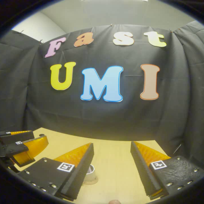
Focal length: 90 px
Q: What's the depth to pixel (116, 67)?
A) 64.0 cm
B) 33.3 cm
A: A)
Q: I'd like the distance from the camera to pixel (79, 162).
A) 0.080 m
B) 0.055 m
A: A)
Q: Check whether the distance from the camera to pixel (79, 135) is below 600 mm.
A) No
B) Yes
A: A)
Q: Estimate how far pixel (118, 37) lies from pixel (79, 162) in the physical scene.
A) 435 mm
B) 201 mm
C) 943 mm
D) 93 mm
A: C)
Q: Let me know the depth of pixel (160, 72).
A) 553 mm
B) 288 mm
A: A)
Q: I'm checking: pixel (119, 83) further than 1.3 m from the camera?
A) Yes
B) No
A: B)
